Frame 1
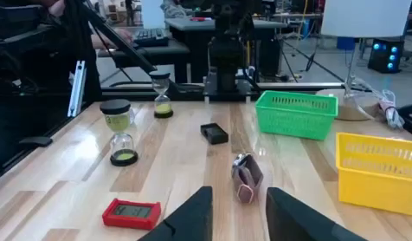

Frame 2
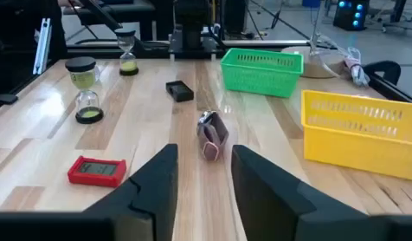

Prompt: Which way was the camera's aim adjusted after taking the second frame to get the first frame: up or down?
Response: Up.

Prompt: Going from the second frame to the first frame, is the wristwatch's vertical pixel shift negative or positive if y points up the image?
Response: Negative.

